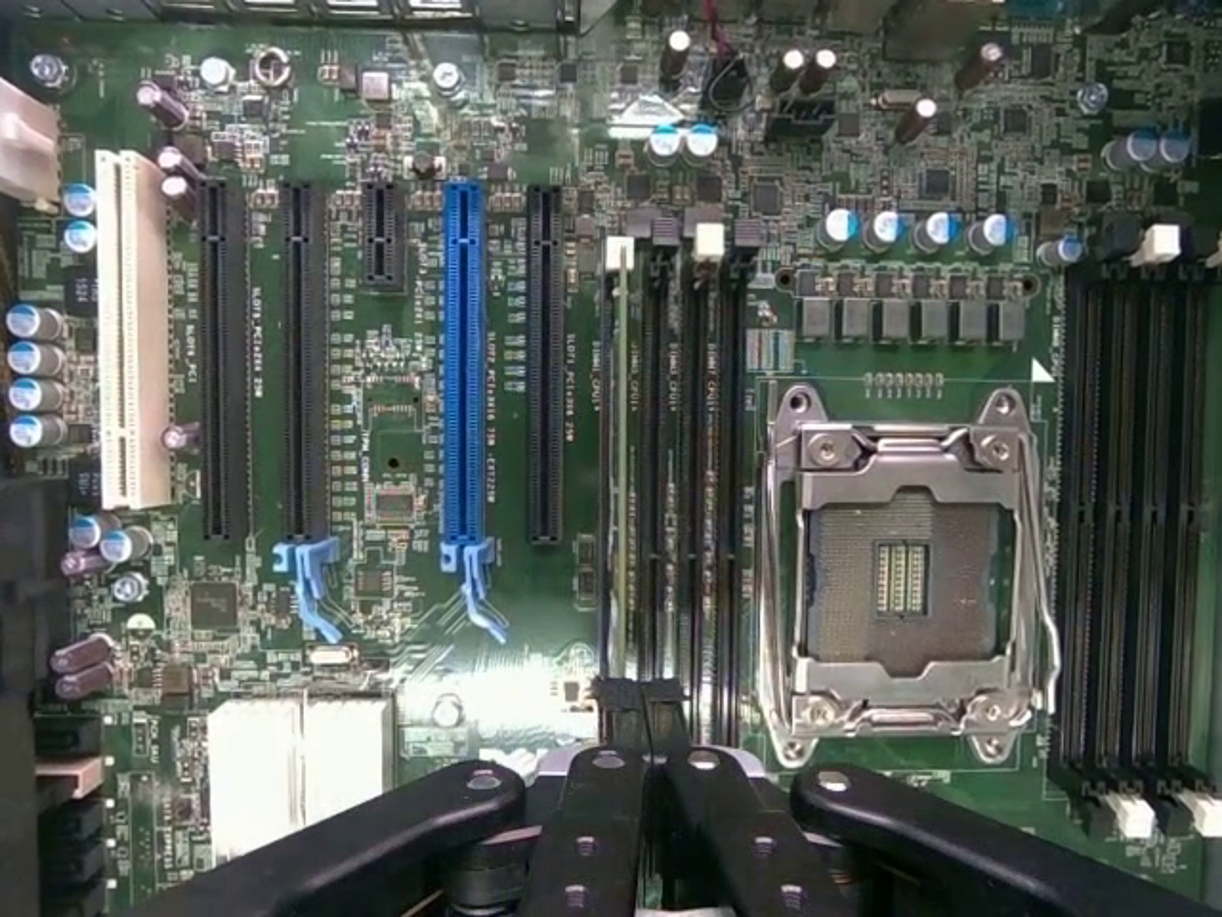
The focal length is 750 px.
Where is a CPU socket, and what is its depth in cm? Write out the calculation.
Pixel: (902, 587)
Edge pixels: (905, 425), (908, 735)
Apparent size = √((908 − 905)² + (735 − 425)²) = 310 px
Physical size ≈ 8.3 cm
Distance from the camera = focal length × physical size / apparent size = 750 × 8.3 / 310 = 20.1 cm
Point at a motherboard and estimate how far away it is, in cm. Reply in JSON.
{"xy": [472, 373], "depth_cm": 19.2}
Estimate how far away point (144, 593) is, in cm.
19.6
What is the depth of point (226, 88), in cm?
19.1
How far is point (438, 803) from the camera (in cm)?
9.5
